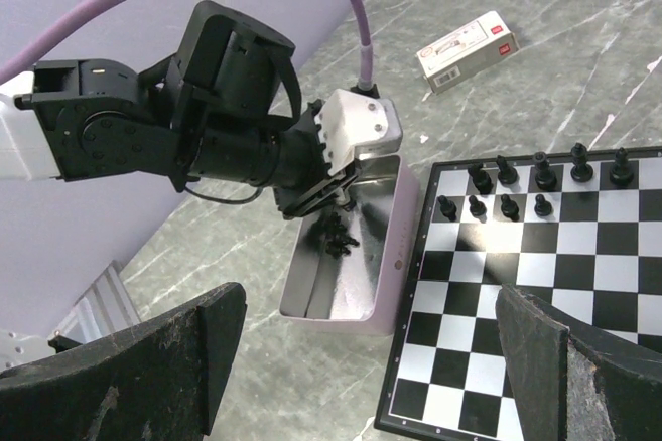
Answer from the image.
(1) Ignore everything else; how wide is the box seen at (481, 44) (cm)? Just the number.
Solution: 5.9
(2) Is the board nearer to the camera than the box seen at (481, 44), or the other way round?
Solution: board
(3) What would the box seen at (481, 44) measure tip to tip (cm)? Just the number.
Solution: 11.1
